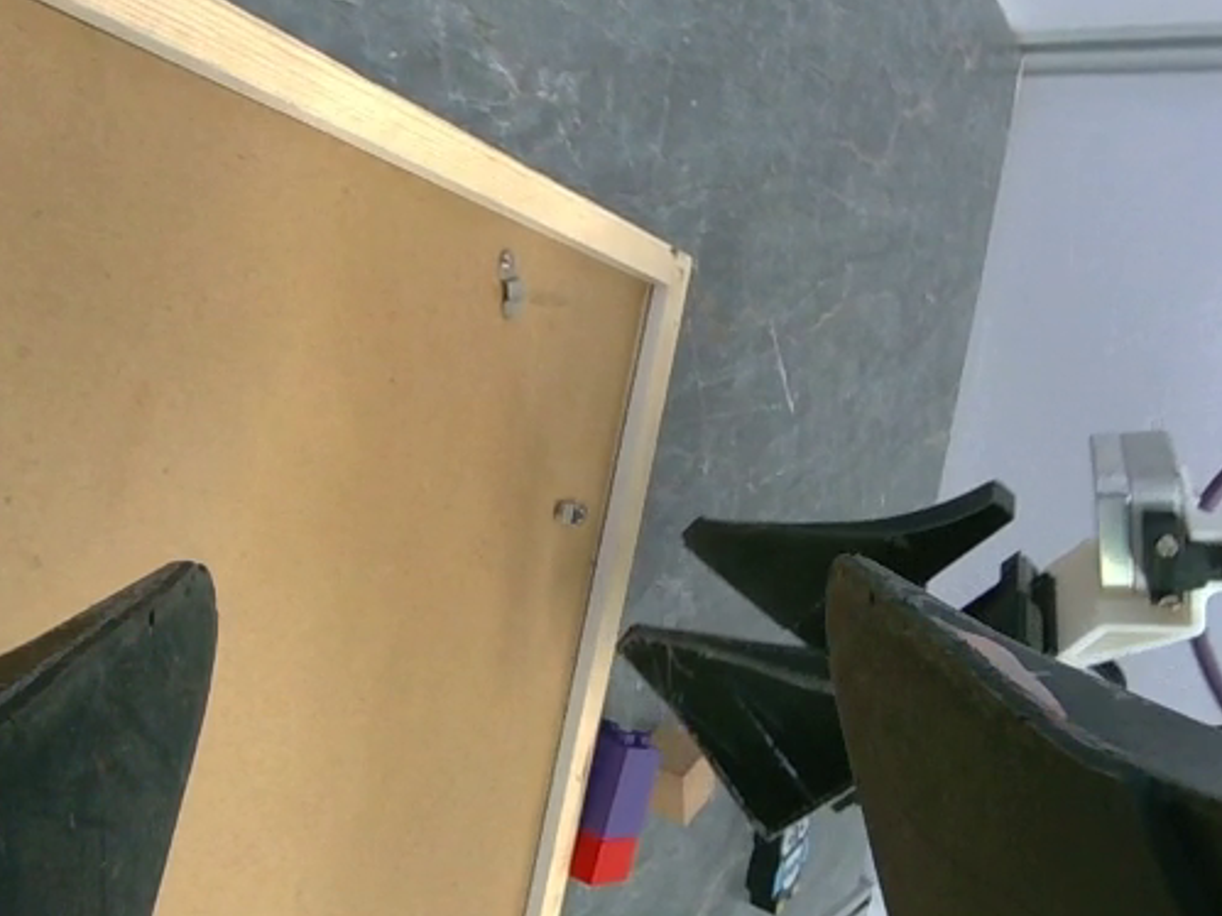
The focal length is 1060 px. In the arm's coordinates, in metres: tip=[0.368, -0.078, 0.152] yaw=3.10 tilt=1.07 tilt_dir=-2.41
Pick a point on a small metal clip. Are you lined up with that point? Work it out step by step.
Small metal clip: pixel (508, 263)
Spot straight below the gripper: (14, 447)
Gap right in the image ~ 0.165 m
Gap up in the image ~ 0.032 m
Image right, in the arm's axes = (cos(yaw), sin(yaw)) = (cos(3.10), sin(3.10)) = (-0.999, 0.042)
Image up, in the arm's axes = (-sin(yaw), cos(yaw)) = (-0.042, -0.999)
Move = gap right * image right + gap up * image up = 0.165 * (-0.999, 0.042) + 0.032 * (-0.042, -0.999) = (-0.166, -0.025) m
Target = tip + move = (0.368, -0.078) + (-0.166, -0.025) = (0.202, -0.103) m
Length of the move = sqrt((-0.166)**2 + (-0.025)**2) = 0.168 m
Lined up (within 0.02 m)? 0.168 >= 0.02, so no
